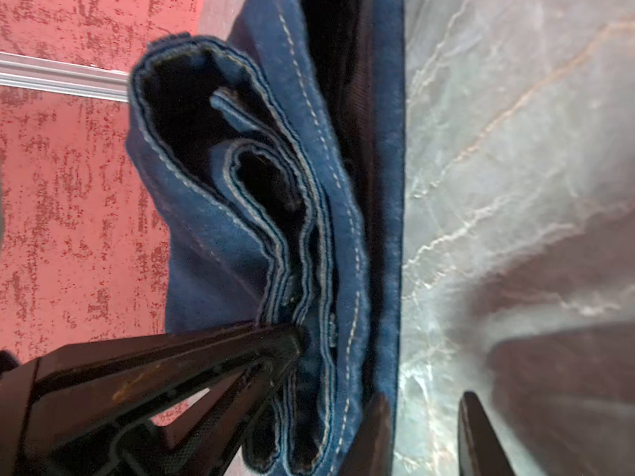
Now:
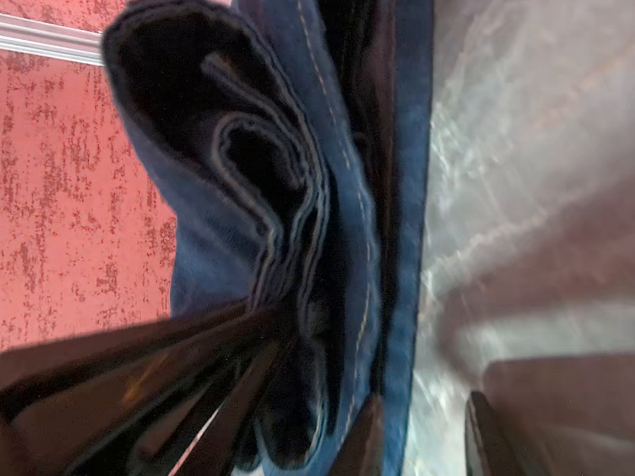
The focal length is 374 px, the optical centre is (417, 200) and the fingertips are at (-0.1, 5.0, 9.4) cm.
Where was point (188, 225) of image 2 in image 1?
[192, 247]
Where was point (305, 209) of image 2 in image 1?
[307, 227]
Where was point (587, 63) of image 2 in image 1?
[489, 112]
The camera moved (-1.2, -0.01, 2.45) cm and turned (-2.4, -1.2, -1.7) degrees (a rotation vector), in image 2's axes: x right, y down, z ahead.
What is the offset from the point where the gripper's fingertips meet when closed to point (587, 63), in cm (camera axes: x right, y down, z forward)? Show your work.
In image 1: (489, 112)
Lens distortion: small
Without the rotation = (489, 112) rotated by (2.4, 1.2, 1.7) degrees = (501, 97)
Parallax in x = 501 - 587 = -86 px
Pixels from centre = 501 - 417 = 84 px
Depth = (focal length * move right - pixels from centre * move ahead) / parallax = (374 * (-1.2) - 84 * 2.45) / (-86) = (-448.8 - 205.8) / (-86) = -654.6 / (-86) = 7.6 cm
Right of the camera: about 3.5 cm
Down from the camera: about -2.6 cm
From the fingertips = (right, down, depth) - fingertips = (3.5, -2.6, 7.6) - (-0.1, 5.0, 9.4) = (3.6, -7.6, -1.8) cm
Between the fingers? no
